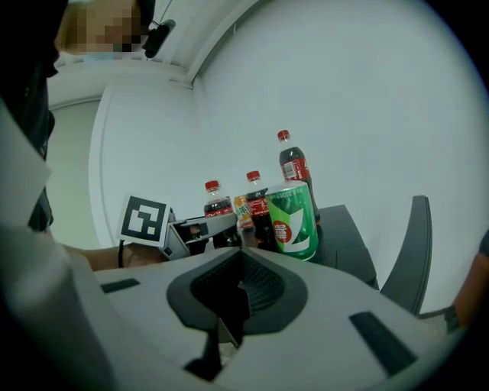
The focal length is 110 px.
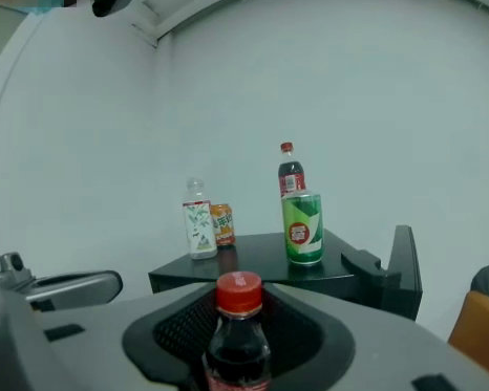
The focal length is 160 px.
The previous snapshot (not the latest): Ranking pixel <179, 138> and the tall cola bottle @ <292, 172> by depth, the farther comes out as pixel <179, 138>.
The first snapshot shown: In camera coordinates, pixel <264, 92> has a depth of 0.623 metres.
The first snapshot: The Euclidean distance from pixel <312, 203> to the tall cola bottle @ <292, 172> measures 0.084 metres.
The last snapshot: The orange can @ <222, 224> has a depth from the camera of 0.400 metres.
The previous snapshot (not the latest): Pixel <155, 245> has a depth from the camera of 0.116 metres.
